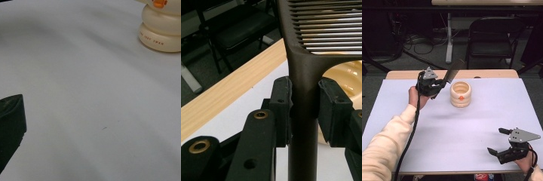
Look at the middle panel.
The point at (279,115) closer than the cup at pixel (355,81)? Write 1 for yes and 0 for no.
1
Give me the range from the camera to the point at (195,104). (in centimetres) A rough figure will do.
37 cm
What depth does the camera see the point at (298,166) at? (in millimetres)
101 mm
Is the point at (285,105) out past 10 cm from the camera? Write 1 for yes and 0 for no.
0
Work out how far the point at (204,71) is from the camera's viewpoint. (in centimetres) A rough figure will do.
152 cm
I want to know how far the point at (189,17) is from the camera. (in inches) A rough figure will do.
55 in
